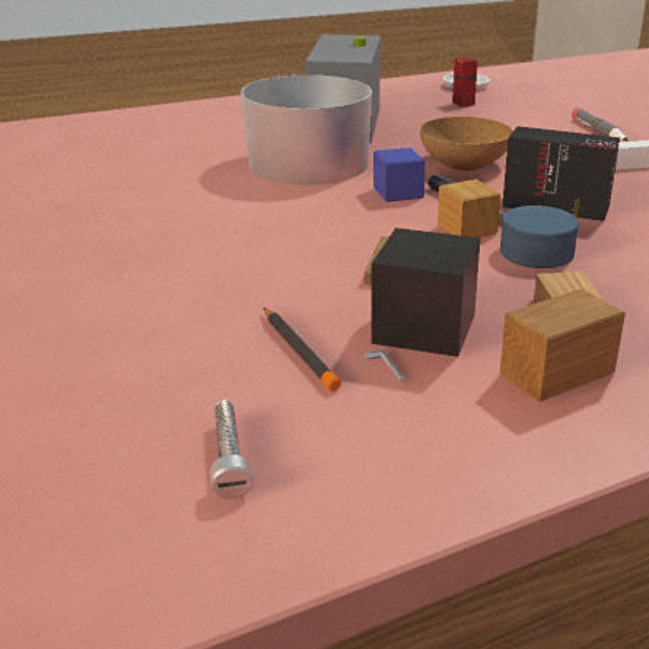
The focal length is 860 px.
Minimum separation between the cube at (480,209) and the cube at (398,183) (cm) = 6
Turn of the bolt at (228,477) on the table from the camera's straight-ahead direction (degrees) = 8
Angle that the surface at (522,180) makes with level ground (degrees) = 90
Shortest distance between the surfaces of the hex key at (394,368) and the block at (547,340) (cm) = 5
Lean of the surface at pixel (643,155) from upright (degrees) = 0
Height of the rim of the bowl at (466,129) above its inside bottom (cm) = 3
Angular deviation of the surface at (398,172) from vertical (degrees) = 0
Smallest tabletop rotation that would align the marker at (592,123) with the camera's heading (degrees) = 15
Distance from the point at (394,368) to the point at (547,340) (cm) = 9
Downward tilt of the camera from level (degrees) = 29
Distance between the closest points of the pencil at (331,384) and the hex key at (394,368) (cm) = 3
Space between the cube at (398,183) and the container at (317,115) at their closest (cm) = 3
